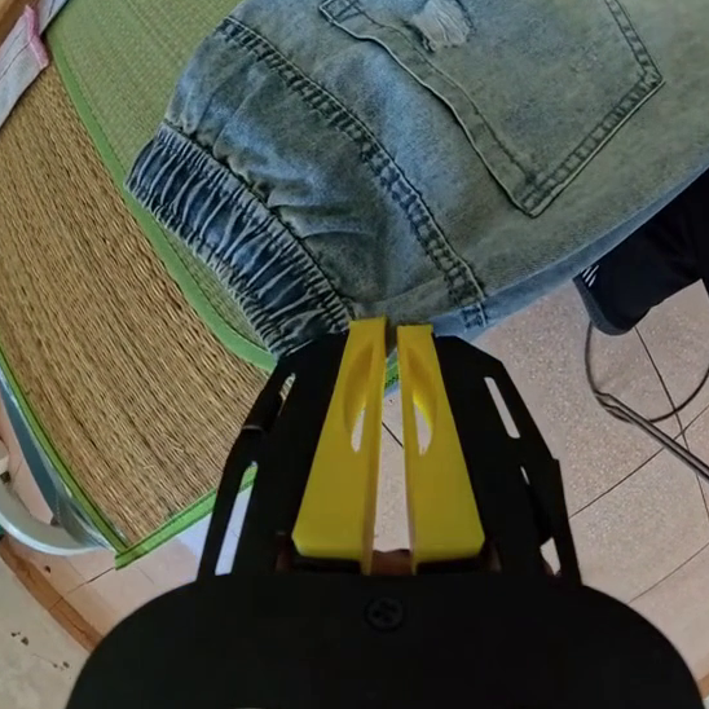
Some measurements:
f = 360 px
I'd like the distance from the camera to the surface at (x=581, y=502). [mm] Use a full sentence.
The distance between the lens and the surface at (x=581, y=502) is 821 mm.
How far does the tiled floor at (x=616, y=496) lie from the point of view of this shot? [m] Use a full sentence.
The tiled floor at (x=616, y=496) lies at roughly 0.803 m from the camera.
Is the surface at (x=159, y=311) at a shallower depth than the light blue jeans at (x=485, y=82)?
no
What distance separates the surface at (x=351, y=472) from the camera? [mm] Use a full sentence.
The surface at (x=351, y=472) sits 77 mm from the camera.
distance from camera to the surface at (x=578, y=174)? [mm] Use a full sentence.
In camera coordinates, the surface at (x=578, y=174) has a depth of 160 mm.
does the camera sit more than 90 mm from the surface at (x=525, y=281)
yes
